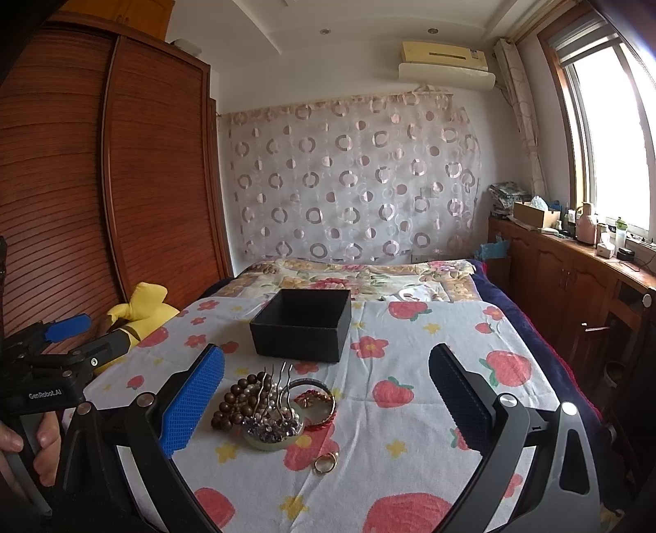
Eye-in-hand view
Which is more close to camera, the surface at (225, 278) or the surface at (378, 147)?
the surface at (225, 278)

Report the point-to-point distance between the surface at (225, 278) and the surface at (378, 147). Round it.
159 centimetres

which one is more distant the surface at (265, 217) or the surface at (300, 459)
the surface at (265, 217)

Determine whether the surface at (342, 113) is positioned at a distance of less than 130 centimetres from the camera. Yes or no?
no

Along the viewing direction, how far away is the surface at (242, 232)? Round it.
237 centimetres

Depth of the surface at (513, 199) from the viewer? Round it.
160 centimetres

